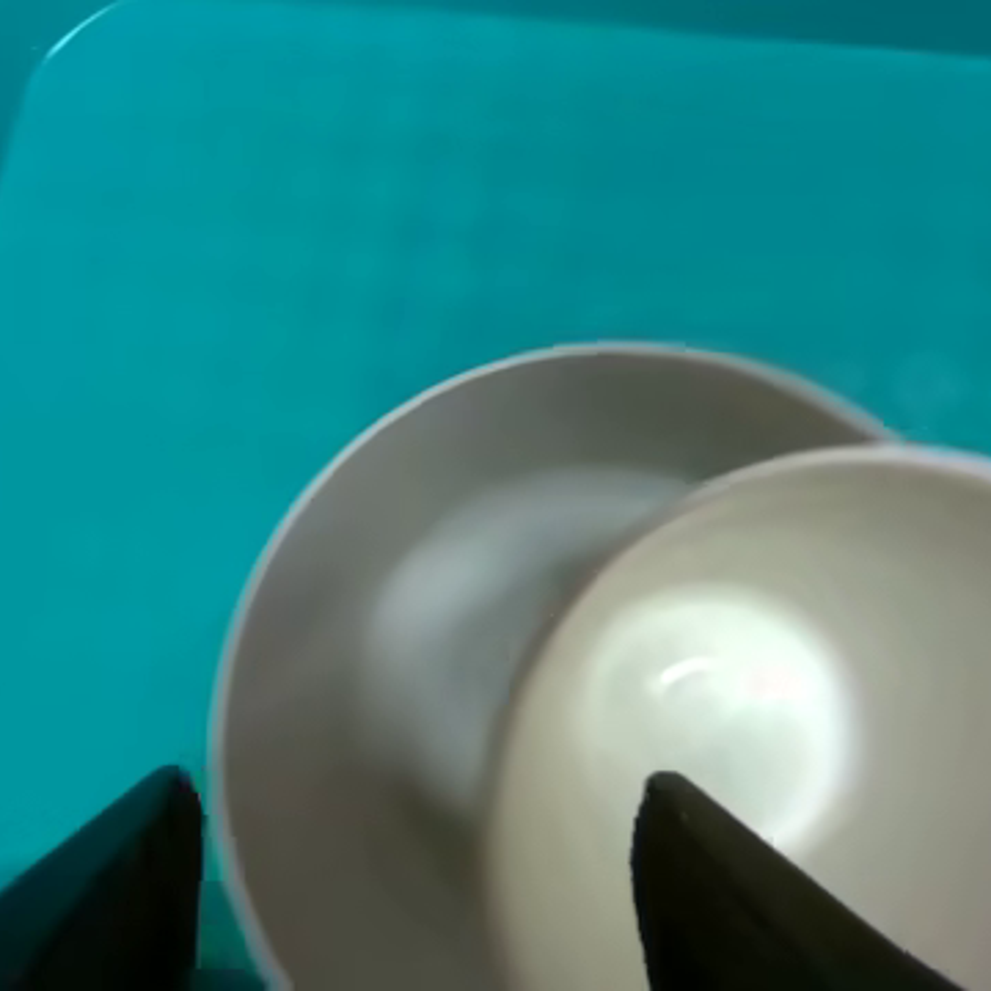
If this photo were rotated 90 degrees clockwise, would the teal tray at [94, 331] end up nearer the bottom or top? top
Because of the teal tray at [94, 331], which side of the frame is the risky lane, left or right? left
